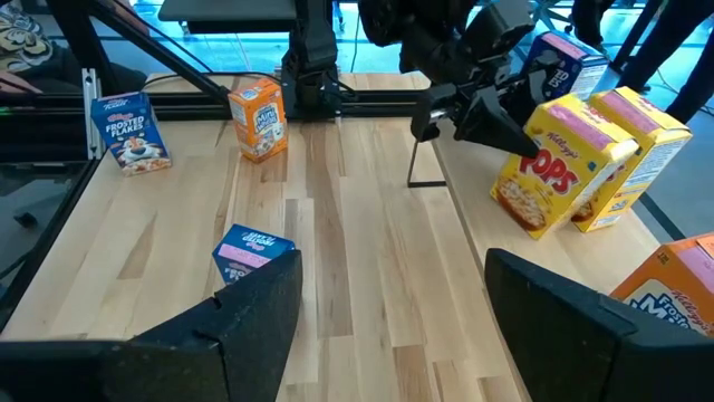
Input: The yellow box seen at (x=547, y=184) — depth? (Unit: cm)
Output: 33.1
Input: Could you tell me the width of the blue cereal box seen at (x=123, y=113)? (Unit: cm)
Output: 7.7
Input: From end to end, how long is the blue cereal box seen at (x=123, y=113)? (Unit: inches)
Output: 5.0
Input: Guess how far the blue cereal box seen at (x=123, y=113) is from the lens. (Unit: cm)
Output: 52.5
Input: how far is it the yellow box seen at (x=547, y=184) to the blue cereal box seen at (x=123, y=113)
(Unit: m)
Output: 0.569
